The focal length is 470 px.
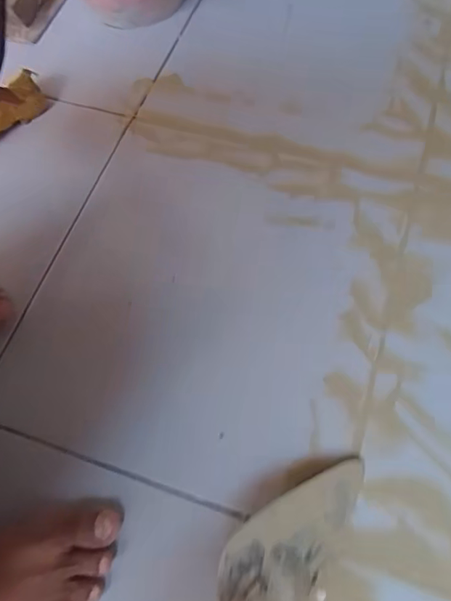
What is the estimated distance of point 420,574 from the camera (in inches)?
17.51

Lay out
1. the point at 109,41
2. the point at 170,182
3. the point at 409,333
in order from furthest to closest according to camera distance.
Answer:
1. the point at 109,41
2. the point at 170,182
3. the point at 409,333

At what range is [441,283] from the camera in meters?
0.50

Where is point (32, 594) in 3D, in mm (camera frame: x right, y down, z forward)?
(-154, 239, 490)

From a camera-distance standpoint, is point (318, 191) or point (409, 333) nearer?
point (409, 333)

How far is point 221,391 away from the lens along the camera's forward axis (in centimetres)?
53.6

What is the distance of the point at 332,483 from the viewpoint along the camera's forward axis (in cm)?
46.6

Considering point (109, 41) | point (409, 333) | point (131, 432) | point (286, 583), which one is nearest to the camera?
point (286, 583)

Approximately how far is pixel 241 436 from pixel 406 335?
19.9cm

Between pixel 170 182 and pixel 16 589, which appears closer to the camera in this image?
pixel 16 589

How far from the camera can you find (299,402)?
0.51 meters

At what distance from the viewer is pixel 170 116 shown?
0.64 m

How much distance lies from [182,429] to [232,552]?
13.1cm

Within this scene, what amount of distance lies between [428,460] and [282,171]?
1.171ft

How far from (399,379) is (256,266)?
7.81 inches

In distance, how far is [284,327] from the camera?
53.1 centimetres

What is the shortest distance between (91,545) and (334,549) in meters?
0.22

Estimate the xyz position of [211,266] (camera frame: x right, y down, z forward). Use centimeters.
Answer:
(-1.2, -4.4, 56.9)

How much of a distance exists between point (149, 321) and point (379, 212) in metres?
0.30

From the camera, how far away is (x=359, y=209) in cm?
53.9

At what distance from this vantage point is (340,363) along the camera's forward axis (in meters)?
0.51

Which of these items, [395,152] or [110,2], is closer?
[395,152]

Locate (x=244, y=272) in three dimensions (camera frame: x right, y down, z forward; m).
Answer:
(0.025, -0.036, 0.555)
